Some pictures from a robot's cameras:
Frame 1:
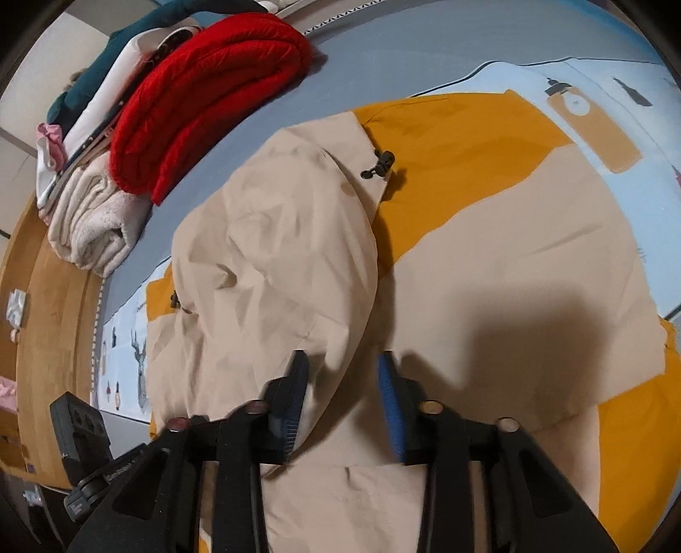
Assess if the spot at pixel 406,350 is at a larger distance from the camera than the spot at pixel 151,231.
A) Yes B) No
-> B
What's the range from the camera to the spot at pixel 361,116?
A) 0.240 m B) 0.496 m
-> A
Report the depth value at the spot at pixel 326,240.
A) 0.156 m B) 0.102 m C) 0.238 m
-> A
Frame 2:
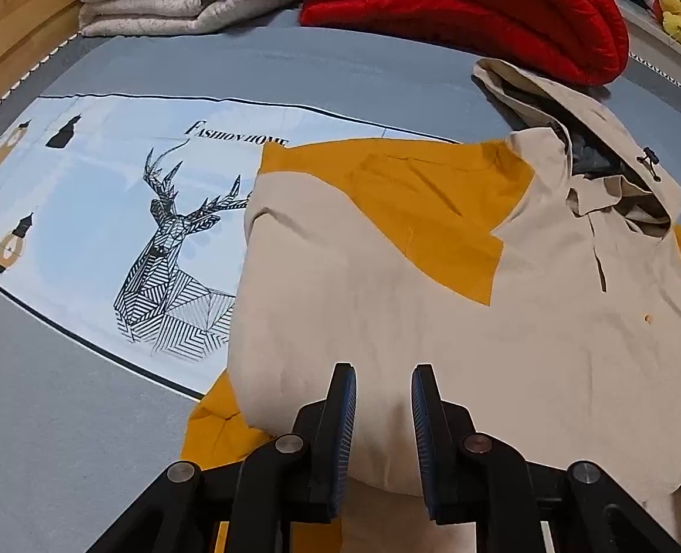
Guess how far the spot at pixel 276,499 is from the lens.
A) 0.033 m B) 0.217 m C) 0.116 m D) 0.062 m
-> D
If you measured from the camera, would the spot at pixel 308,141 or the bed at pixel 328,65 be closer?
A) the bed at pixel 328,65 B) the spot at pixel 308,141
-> B
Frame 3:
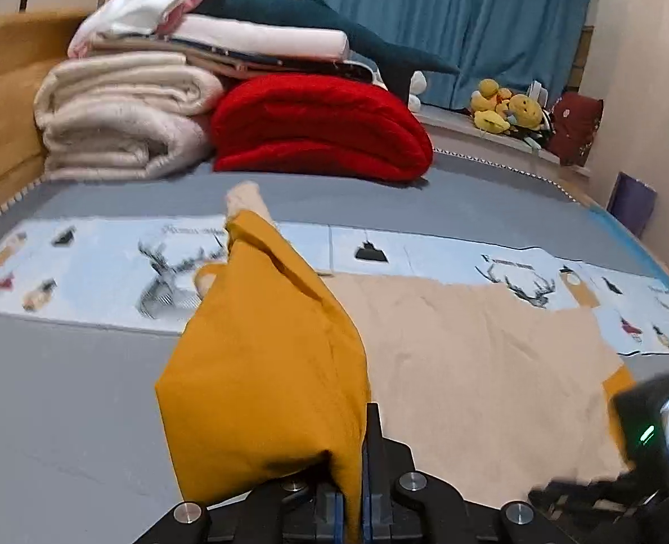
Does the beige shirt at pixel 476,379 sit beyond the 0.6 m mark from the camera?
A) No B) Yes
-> A
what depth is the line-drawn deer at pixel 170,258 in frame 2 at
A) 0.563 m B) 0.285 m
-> B
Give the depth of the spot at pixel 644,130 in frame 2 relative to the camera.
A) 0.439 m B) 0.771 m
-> A
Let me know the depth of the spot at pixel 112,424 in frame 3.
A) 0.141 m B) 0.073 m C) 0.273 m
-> C
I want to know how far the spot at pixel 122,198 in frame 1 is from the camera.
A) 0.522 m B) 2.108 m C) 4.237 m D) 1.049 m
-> A
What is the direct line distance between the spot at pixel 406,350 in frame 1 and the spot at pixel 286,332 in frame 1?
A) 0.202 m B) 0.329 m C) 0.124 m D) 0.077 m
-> D
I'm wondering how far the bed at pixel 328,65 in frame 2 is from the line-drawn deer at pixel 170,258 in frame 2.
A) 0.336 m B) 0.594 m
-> A
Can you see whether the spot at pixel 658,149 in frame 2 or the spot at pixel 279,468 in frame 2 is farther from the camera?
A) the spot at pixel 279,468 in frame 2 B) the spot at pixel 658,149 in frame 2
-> B
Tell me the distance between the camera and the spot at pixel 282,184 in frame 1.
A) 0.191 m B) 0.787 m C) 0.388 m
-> A
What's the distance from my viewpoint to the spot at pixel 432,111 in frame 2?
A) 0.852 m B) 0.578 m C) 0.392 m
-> C
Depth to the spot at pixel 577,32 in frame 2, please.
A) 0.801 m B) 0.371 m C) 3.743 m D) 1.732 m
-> B
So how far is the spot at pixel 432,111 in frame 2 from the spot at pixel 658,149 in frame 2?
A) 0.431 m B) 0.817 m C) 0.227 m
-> A
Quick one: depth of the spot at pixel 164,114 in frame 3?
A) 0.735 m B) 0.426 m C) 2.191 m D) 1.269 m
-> A
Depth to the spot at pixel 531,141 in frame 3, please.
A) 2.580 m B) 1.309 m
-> B
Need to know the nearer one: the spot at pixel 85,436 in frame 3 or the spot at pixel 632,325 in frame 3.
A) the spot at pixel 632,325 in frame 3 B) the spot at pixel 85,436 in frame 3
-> B
